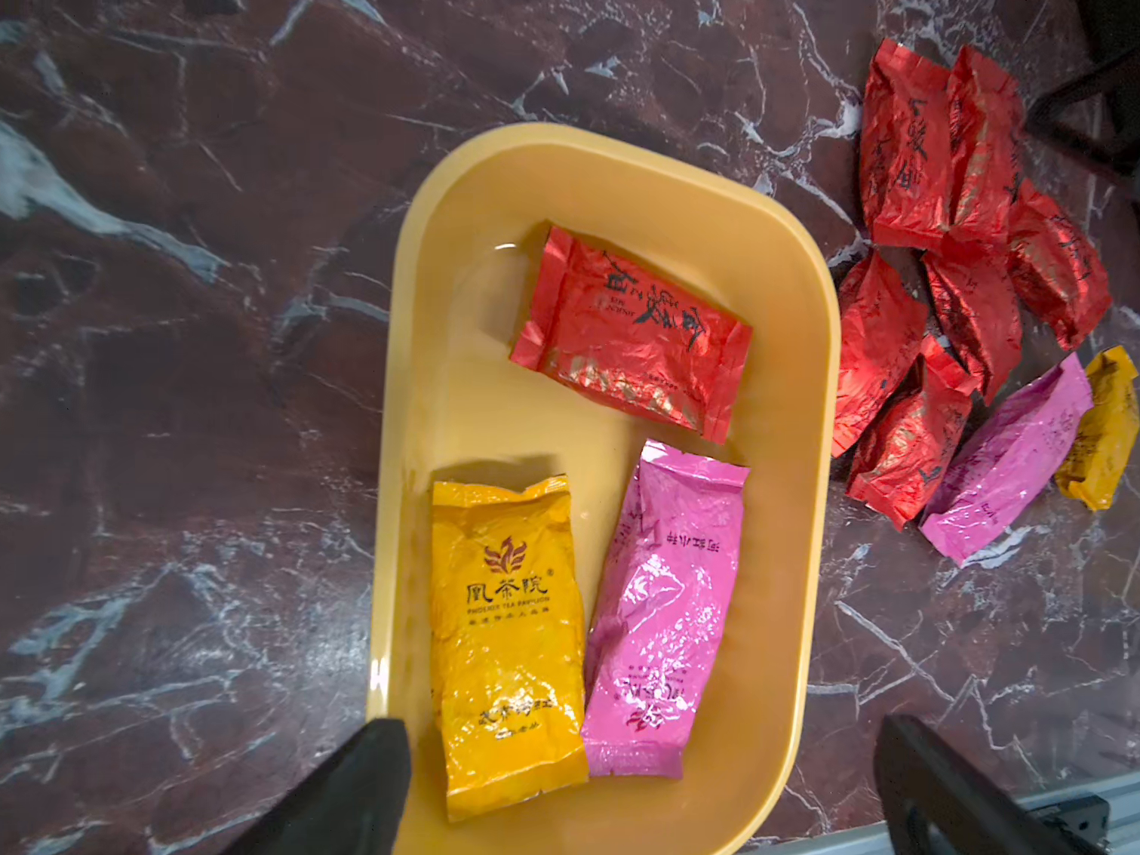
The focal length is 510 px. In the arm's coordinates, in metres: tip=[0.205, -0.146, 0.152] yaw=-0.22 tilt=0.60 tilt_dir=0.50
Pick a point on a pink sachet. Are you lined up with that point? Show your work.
Pink sachet: at (669, 573)
Spot straight below the gripper: (510, 572)
Error right in the picture: about 0.065 m
Error up in the picture: about -0.008 m
Picture right, in the arm's axes = (cos(yaw), sin(yaw)) = (cos(-0.22), sin(-0.22)) = (0.976, -0.218)
Picture up, in the arm's axes = (-sin(yaw), cos(yaw)) = (0.218, 0.976)
Move = error right * picture right + error up * picture up = 0.065 * (0.976, -0.218) + (-0.008) * (0.218, 0.976) = (0.062, -0.022) m
Target = tip + move = (0.205, -0.146) + (0.062, -0.022) = (0.267, -0.168) m
Length of the move = sqrt(0.062^2 + (-0.022)^2) = 0.066 m
Lined up (within 0.02 m)? 0.066 >= 0.02, so no
